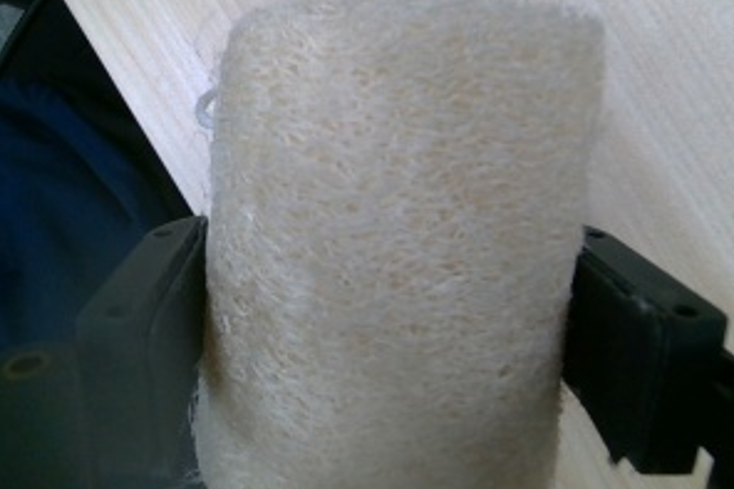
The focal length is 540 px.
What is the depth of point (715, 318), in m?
0.066
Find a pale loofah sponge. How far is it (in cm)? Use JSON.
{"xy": [407, 110], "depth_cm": 6.4}
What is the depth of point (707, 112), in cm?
13.6
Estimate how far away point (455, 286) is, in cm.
6.9
